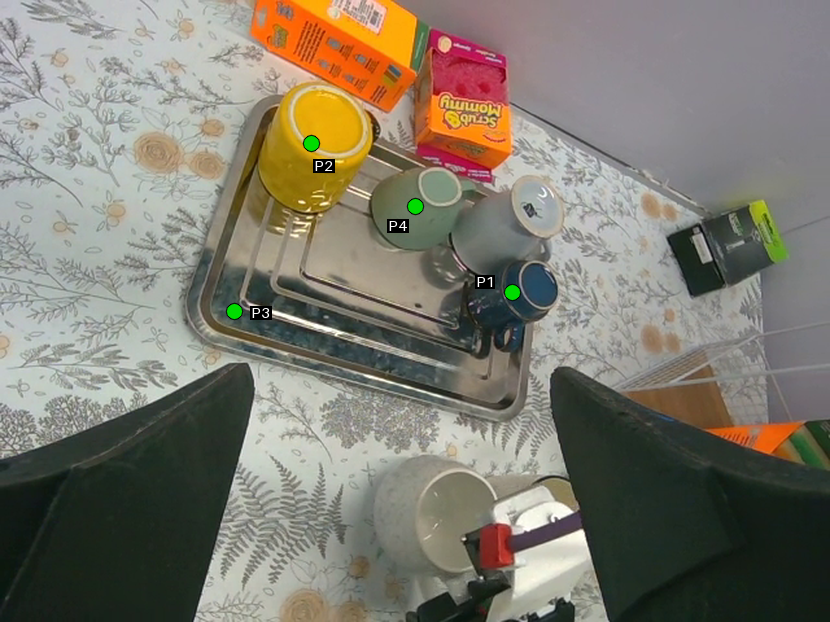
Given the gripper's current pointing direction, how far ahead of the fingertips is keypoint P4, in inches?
12.2 in
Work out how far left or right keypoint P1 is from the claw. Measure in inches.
4.1 in right
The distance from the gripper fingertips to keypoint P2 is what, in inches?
12.5 in
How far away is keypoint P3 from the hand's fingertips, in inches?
12.8 in
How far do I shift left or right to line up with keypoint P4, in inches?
0.4 in right
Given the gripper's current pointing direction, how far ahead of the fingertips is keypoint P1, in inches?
9.8 in
